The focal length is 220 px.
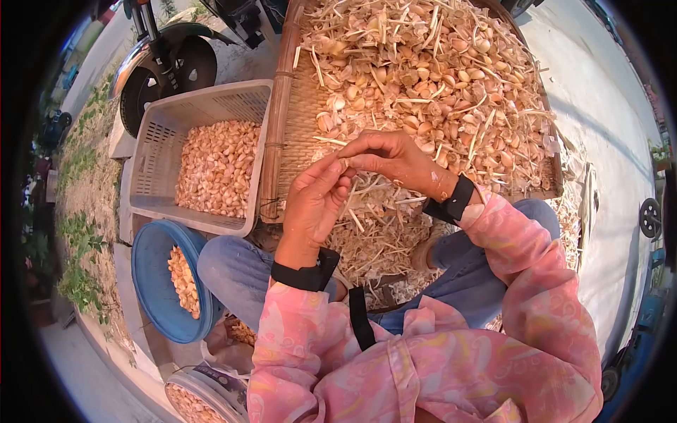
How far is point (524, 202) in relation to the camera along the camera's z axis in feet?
0.936

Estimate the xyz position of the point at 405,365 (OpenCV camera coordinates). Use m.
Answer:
(0.061, 0.171, 0.202)

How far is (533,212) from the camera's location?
10.24 inches

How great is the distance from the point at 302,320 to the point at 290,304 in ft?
0.107

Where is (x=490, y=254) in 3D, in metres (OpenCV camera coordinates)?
(0.213, 0.056, 0.280)

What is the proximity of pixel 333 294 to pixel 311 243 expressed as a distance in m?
0.352

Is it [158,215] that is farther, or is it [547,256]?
[158,215]

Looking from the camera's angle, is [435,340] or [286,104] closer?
[435,340]

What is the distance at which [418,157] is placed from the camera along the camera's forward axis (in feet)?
0.788

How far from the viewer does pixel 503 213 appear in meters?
0.225

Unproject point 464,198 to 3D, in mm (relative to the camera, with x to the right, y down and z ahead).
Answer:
(137, -23, 240)

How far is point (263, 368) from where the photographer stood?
21.8 centimetres

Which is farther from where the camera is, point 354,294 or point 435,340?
point 354,294

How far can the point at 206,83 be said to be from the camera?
648 mm

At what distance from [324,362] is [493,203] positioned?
1.213ft

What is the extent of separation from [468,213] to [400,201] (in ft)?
0.525

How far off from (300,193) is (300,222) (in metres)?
0.035

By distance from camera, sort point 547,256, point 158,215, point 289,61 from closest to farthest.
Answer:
point 547,256 < point 289,61 < point 158,215

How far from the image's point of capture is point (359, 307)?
394 mm

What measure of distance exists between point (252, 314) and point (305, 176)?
26.6 cm

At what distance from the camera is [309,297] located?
0.264 meters

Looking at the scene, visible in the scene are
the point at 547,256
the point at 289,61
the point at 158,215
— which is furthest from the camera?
the point at 158,215

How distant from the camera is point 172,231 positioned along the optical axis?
1.178 ft
